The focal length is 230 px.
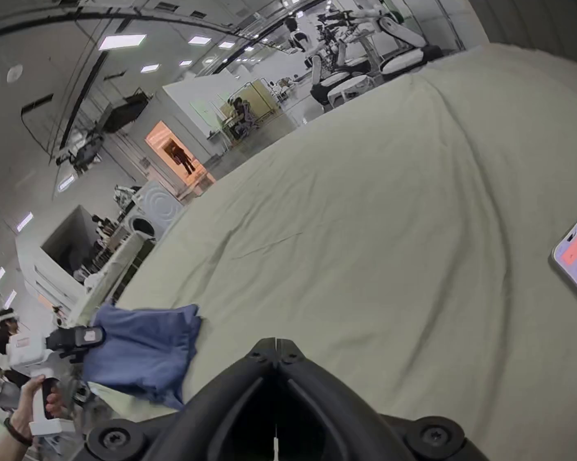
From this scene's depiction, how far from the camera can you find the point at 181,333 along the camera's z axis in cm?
32.2

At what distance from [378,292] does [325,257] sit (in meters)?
0.096

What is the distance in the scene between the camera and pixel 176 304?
1.496ft

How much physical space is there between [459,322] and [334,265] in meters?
0.159

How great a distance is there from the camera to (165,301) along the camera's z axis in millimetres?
508

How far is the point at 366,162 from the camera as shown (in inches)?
16.07

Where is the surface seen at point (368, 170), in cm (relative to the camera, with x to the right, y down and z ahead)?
(14.0, -10.6, 38.6)

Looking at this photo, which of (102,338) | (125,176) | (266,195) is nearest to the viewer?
(102,338)

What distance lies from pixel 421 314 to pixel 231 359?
0.732 feet

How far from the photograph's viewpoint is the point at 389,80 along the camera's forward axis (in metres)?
1.966

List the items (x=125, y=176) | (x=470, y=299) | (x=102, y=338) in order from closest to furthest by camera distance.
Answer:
1. (x=470, y=299)
2. (x=102, y=338)
3. (x=125, y=176)

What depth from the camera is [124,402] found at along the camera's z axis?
1.016 feet

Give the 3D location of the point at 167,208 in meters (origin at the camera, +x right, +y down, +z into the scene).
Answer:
(-1.596, -0.313, 2.811)

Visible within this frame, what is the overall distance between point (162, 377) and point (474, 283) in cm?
39.1

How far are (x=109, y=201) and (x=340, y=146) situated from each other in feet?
26.434

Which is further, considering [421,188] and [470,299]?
[421,188]

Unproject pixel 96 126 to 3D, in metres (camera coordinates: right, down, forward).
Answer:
(-5.692, -3.285, 4.987)

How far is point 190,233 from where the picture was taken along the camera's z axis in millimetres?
794

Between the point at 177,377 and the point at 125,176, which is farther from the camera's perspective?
the point at 125,176

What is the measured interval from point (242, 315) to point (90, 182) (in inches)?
333.90

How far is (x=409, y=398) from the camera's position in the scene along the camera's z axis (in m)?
0.126

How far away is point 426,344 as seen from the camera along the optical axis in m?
0.148

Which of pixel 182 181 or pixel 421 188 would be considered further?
pixel 182 181
